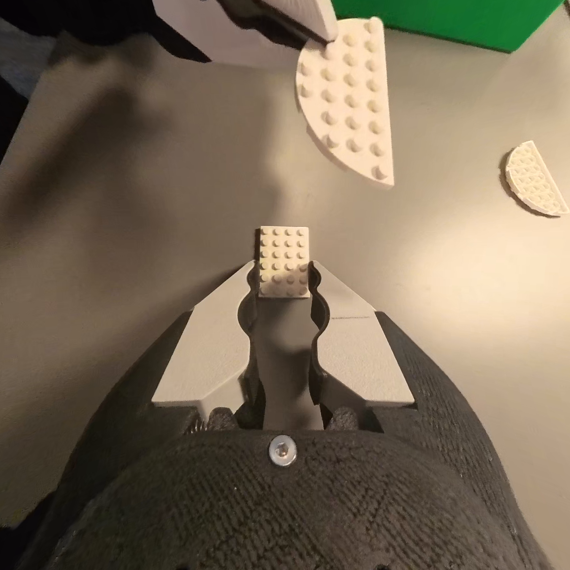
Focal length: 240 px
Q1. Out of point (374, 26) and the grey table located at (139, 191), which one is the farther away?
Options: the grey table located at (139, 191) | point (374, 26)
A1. the grey table located at (139, 191)

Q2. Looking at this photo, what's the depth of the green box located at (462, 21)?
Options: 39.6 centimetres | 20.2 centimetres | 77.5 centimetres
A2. 20.2 centimetres

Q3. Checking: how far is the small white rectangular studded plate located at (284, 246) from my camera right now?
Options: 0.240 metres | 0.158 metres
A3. 0.158 metres

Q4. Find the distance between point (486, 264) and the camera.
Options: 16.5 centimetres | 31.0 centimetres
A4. 16.5 centimetres

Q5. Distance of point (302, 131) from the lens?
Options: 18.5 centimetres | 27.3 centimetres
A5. 18.5 centimetres

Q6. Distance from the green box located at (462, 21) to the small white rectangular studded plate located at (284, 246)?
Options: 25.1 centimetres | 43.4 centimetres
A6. 25.1 centimetres

